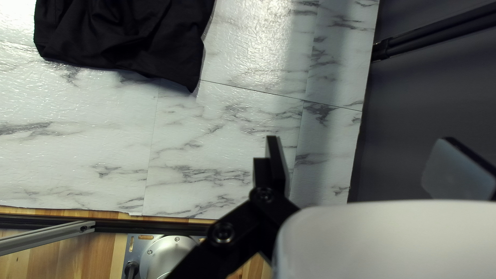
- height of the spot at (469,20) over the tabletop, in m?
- Approx. 0.188 m.
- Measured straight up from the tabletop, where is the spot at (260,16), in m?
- Approx. 0.000 m.
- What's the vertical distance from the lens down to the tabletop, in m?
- Approx. 0.544 m.
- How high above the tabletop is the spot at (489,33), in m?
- Approx. 0.220 m.
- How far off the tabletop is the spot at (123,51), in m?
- Approx. 0.017 m.
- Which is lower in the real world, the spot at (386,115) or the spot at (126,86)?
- The spot at (126,86).
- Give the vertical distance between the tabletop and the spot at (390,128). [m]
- Approx. 0.060 m.
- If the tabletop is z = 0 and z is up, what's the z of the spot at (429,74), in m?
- Approx. 0.133 m.
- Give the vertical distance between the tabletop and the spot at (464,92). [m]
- Approx. 0.198 m.
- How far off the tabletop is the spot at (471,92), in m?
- Approx. 0.211 m.
